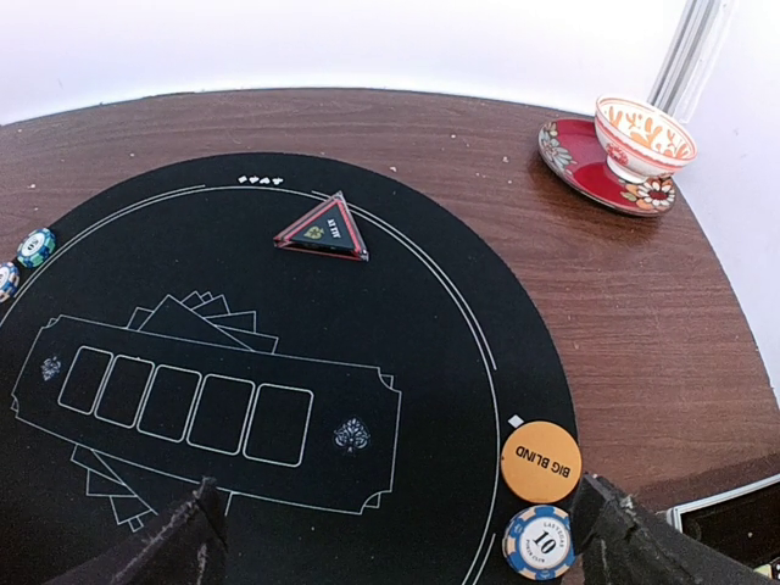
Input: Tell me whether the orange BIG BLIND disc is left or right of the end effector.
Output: Right.
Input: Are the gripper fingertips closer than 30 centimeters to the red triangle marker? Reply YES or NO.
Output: YES.
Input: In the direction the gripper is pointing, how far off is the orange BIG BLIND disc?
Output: 9.2 centimeters.
